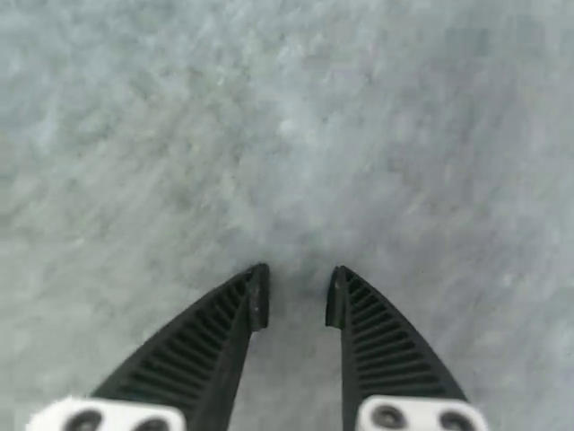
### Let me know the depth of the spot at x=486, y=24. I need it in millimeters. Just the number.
120

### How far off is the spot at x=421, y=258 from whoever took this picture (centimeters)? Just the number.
13.0

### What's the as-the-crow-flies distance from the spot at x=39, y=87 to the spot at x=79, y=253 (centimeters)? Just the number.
4.2

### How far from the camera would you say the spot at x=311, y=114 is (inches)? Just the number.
4.5

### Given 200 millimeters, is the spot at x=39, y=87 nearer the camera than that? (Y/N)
Y

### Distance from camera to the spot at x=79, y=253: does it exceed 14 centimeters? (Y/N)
N

